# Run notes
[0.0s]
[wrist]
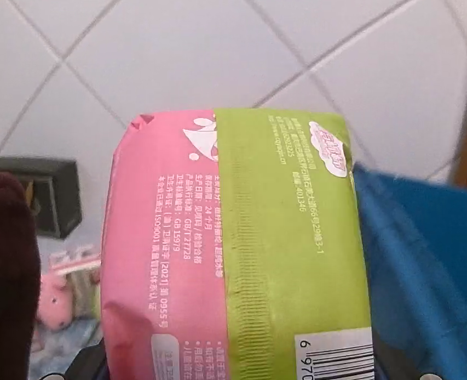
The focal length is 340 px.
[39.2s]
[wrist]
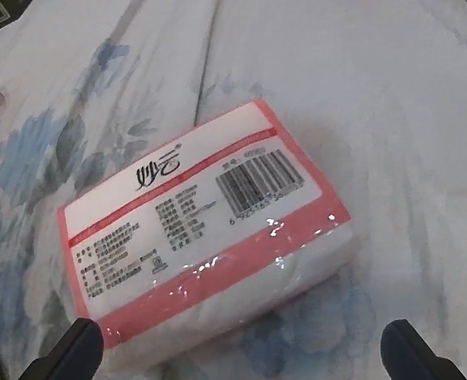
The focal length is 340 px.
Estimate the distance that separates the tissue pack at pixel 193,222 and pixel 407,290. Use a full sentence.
Measured in 3D, the distance from the tissue pack at pixel 193,222 to pixel 407,290 is 11.0 cm.
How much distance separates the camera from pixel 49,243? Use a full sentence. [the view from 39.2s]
Pixel 49,243 lies at roughly 19.3 cm from the camera.
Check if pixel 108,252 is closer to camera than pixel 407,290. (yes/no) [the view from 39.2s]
yes
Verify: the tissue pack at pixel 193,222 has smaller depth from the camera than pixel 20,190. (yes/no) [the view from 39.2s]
yes
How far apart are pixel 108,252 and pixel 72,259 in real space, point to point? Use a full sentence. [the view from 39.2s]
The distance of pixel 108,252 from pixel 72,259 is about 1.9 cm.
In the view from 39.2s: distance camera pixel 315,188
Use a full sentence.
The distance from the camera to pixel 315,188 is 12.2 cm.
